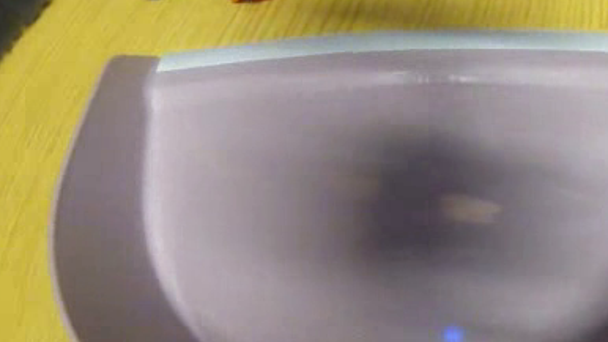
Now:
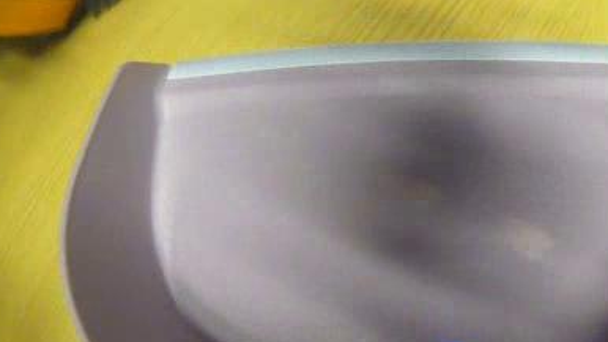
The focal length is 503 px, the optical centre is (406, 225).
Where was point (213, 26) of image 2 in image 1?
[56, 112]
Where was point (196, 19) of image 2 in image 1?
[37, 109]
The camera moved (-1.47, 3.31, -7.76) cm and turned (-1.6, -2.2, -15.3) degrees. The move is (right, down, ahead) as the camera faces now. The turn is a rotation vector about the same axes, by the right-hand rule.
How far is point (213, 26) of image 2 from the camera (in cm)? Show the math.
Match in image 1: (56, 112)
Lens distortion: too large to triangulate
Estimated depth: about 26.4 cm
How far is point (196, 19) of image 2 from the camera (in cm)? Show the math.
Match in image 1: (37, 109)
Lens distortion: too large to triangulate
Estimated depth: about 26.6 cm
